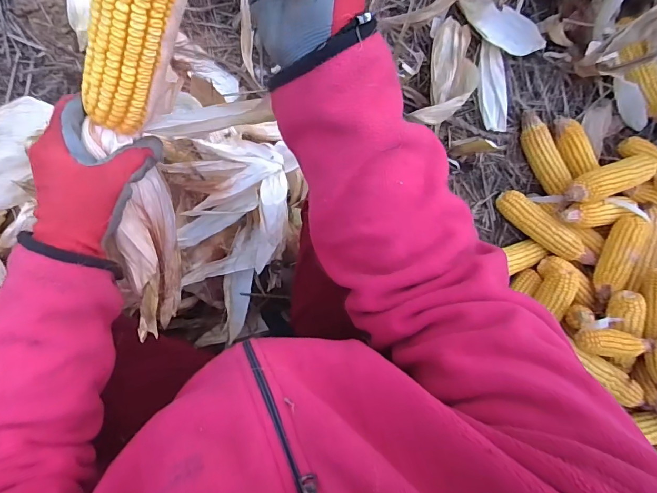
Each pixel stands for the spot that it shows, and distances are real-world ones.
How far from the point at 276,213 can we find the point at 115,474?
40.1 cm

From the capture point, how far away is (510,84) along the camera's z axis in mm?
808

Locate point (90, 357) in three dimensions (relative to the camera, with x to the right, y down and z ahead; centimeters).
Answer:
(-20.6, 9.6, 32.7)

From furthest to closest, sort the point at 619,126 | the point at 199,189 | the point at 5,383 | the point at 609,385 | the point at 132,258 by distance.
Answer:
the point at 619,126 > the point at 609,385 > the point at 199,189 > the point at 132,258 > the point at 5,383

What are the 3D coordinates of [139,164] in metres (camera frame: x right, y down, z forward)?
(-0.152, -0.065, 0.306)

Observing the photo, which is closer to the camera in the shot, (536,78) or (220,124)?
(220,124)

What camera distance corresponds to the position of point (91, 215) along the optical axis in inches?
11.42

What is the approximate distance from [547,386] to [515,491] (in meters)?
0.073

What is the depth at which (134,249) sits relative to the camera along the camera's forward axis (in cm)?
35.2

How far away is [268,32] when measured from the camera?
0.274 m

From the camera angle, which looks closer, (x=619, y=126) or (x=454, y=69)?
(x=454, y=69)

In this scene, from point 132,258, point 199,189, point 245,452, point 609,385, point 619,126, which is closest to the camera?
point 245,452

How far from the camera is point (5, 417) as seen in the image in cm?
28.0

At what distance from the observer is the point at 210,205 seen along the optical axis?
60.1 cm

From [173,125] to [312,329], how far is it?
296mm

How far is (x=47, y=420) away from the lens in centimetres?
29.5

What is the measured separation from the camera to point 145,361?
0.507 meters

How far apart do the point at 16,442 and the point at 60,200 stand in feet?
0.605

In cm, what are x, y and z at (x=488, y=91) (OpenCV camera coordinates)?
(30.3, -29.7, 78.9)

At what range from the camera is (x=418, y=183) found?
30.9cm

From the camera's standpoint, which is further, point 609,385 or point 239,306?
point 609,385

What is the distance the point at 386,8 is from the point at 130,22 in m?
0.642

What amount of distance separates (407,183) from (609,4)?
797 millimetres
